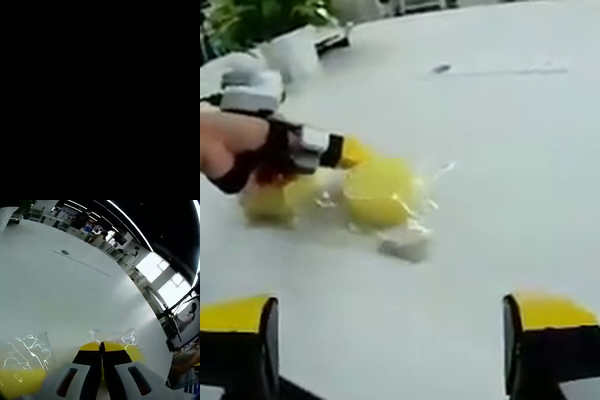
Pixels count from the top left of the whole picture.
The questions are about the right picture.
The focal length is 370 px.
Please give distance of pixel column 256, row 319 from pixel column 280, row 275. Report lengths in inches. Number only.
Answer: 10.9
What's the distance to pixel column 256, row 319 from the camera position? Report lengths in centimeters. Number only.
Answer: 9.5
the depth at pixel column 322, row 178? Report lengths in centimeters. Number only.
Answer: 48.4
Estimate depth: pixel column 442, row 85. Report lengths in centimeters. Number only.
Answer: 62.0
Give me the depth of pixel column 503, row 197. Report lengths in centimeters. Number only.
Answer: 36.2
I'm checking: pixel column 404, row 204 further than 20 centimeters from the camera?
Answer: yes
